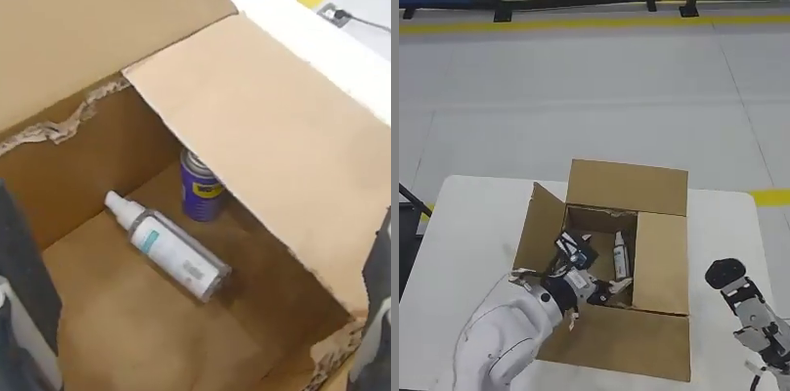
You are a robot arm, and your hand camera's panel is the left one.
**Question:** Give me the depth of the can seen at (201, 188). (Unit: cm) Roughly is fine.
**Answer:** 33 cm

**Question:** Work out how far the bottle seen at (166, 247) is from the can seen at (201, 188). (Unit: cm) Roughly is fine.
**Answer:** 6 cm

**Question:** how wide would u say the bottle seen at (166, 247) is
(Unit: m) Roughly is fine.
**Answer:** 0.04 m

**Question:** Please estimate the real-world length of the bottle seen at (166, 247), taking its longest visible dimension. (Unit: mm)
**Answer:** 137 mm

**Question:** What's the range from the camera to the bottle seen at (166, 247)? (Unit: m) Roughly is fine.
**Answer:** 0.34 m

